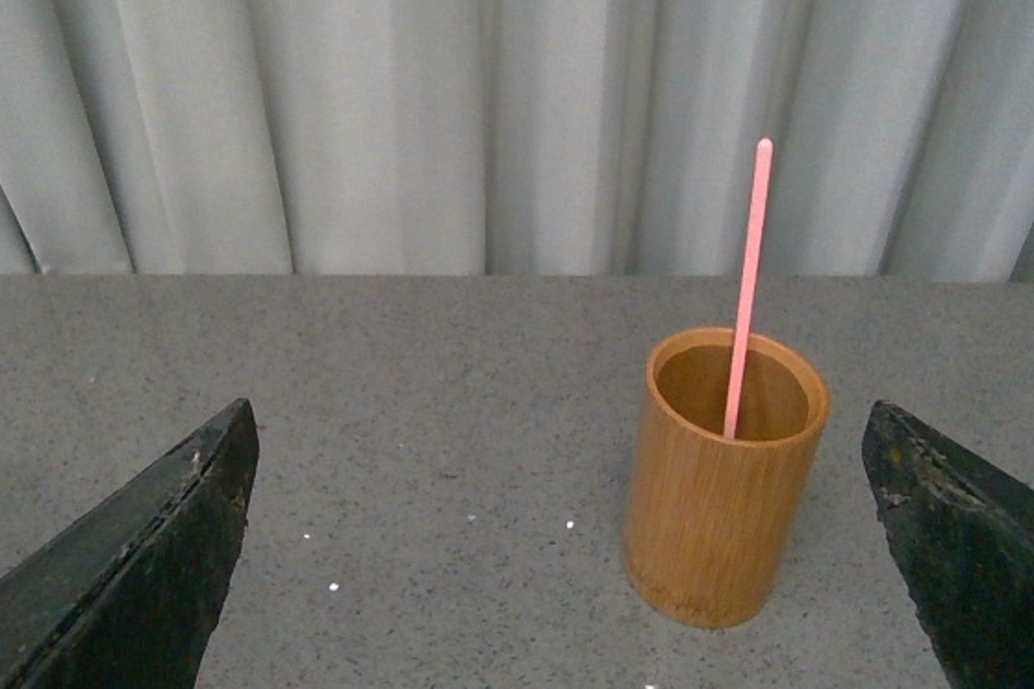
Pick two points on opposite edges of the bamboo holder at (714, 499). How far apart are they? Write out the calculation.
True size ≈ 7.4 cm
Edges: (636, 451), (797, 503)
Apparent size = √((797 - 636)² + (503 - 451)²) = 169 px
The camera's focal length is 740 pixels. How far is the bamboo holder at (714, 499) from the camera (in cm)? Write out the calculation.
Distance = focal length · true size / apparent size = 740 · 7.4 / 169 = 32.4 cm
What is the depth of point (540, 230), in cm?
65.7
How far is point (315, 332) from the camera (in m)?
0.579
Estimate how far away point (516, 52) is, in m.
0.591
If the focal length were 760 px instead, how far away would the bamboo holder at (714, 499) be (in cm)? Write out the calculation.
Distance = focal length · true size / apparent size = 760 · 7.4 / 169 = 33.3 cm
